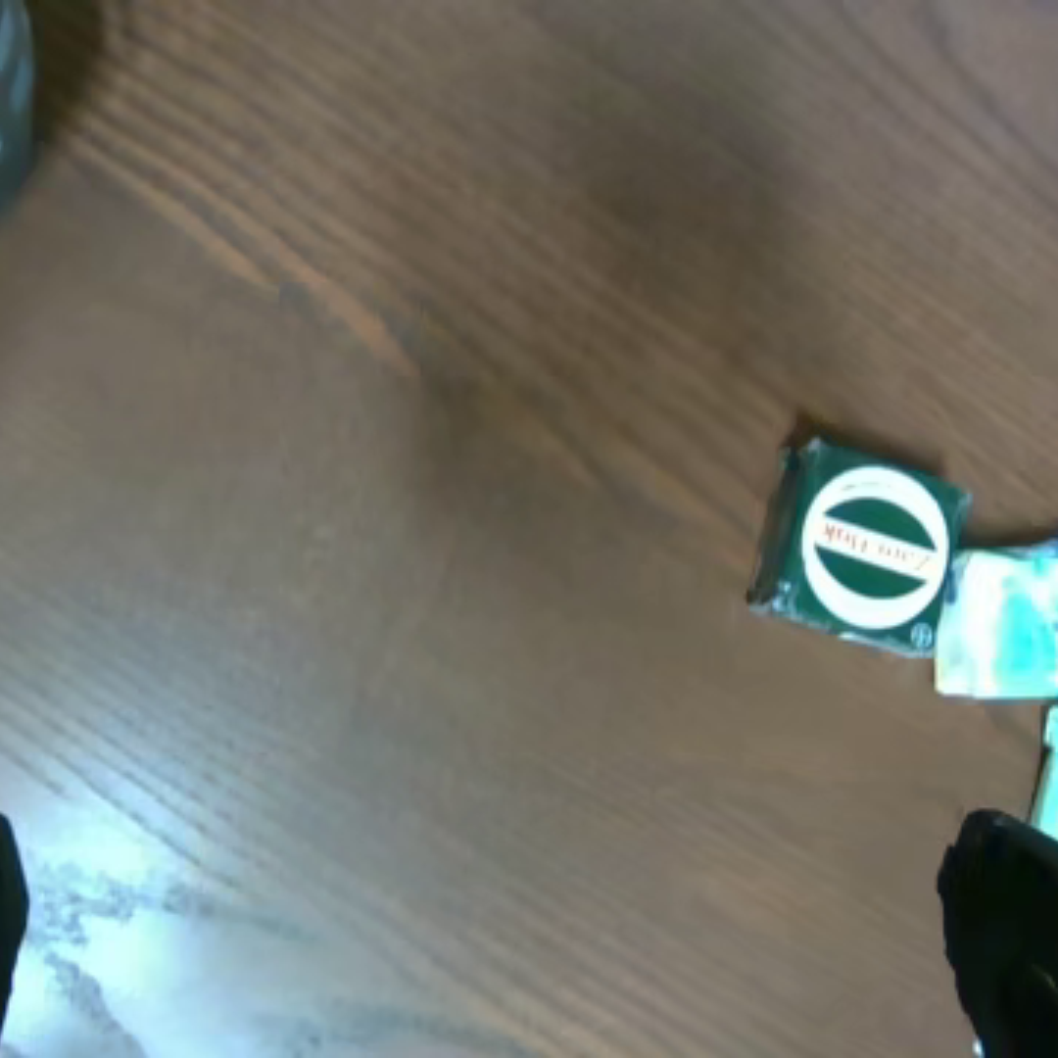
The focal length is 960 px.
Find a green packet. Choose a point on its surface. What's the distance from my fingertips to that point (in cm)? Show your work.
Where the fingertips would meet: pixel (465, 869), depth ~ 9.5 cm
Green packet: pixel (862, 515), depth ~ 33.1 cm
Forward = object depth - fingertip depth = 33.1 - 9.5 = 23.6 cm
Right of the fingertips ~ 13.6 cm
Down from the fingertips ~ -3.9 cm
Straight-line distance = sqrt(forward**2 + right**2 + down**2) = sqrt(23.6**2 + 13.6**2 + (-3.9)**2) = 27.5 cm
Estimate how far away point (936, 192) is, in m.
0.376
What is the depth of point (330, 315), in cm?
33.5
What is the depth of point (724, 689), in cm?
34.6
